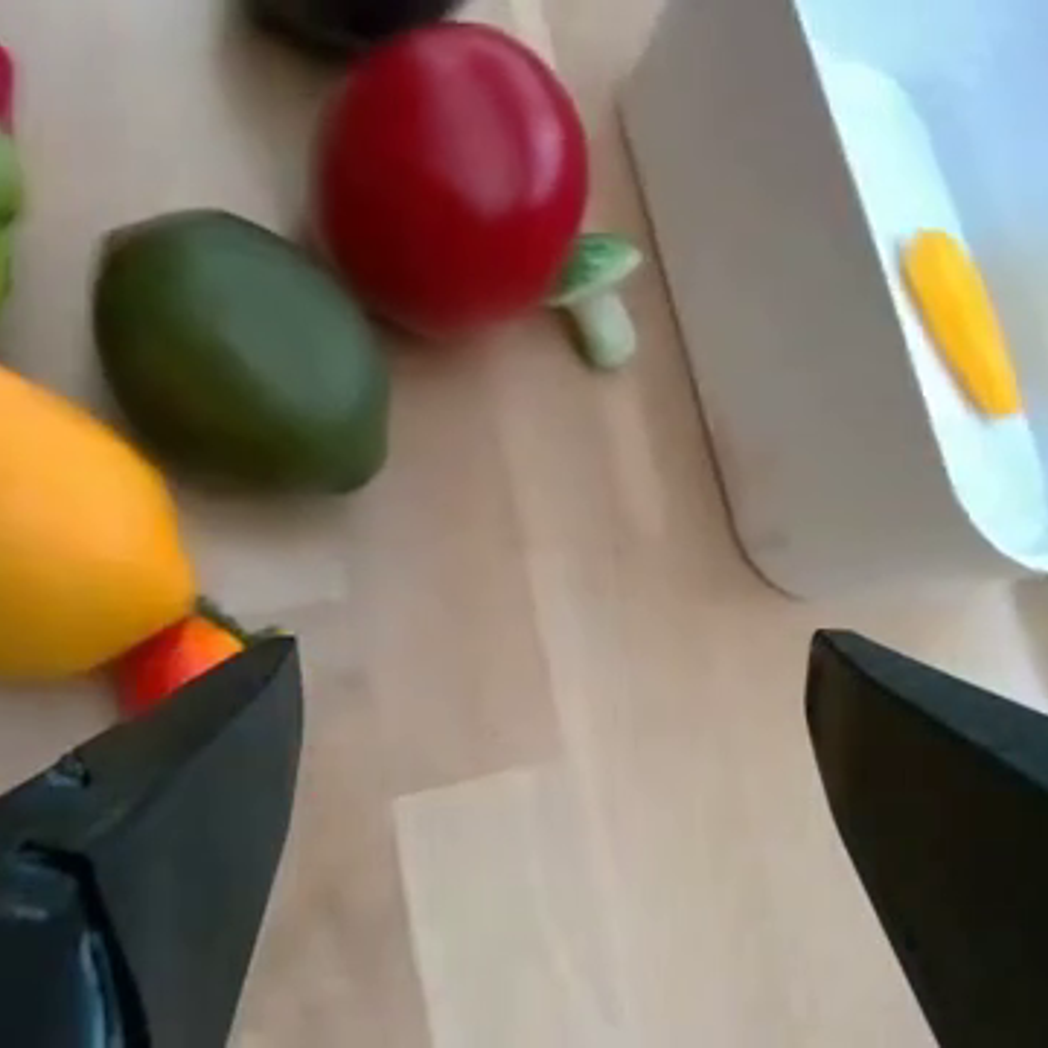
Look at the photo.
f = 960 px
How much jaw opening does the dark green fruit at pixel 234,333 require?
[1] 58 mm
[2] 37 mm
-> [1]
i need the depth for the dark green fruit at pixel 234,333
[1] 192 mm
[2] 63 mm
[3] 110 mm
[4] 334 mm
-> [1]
How far is it from the dark green fruit at pixel 234,333 over to the small red tomato at pixel 452,141?
[1] 125 mm
[2] 66 mm
[3] 236 mm
-> [2]
